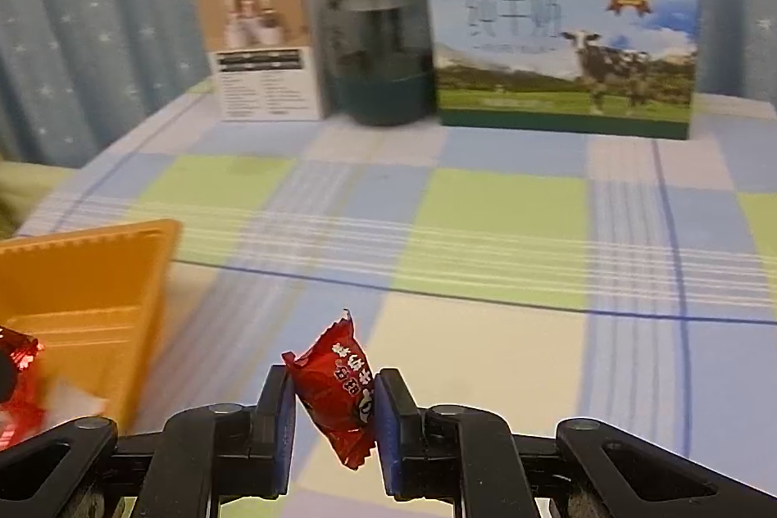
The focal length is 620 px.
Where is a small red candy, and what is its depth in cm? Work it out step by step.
Location: (333, 377)
Edges: (317, 339), (365, 457)
Size in the image = sqrt((365 - 317)^2 + (457 - 339)^2) = 127 px
True size ≈ 3.1 cm
Distance = focal length * true size / size in the image = 620 * 3.1 / 127 = 15.1 cm
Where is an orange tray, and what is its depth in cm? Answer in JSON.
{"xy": [87, 292], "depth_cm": 48.6}
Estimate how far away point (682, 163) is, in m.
0.533
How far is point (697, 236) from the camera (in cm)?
44.5
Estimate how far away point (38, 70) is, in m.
1.168
